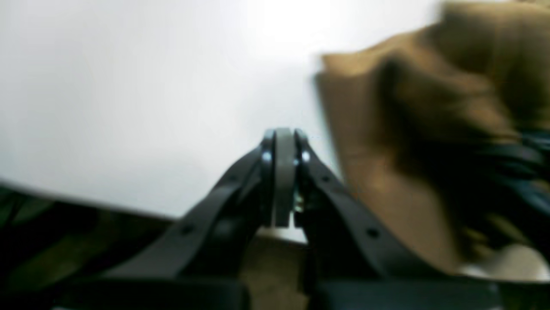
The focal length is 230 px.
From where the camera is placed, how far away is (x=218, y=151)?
17.2 cm

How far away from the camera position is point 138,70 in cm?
16.7

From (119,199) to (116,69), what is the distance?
95 millimetres

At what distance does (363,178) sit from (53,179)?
0.762 ft

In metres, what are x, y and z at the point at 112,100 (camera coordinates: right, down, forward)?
(-0.122, -0.041, 0.169)

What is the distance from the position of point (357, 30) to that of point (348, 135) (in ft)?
0.244

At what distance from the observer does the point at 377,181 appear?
17.3 centimetres

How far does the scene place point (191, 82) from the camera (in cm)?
16.8

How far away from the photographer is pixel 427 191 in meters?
0.175

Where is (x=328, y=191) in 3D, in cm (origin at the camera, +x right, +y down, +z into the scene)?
(1.6, 1.1, 7.8)

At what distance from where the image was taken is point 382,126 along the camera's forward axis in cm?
17.2

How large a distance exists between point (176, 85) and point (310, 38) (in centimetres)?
10.2

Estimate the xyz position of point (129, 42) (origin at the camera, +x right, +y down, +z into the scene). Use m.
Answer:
(-0.107, -0.082, 0.165)

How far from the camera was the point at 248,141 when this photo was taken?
17.0cm

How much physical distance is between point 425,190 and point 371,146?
53 millimetres

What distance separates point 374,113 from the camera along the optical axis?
170 mm

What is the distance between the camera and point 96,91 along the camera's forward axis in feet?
0.552

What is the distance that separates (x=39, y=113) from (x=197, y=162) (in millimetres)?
124
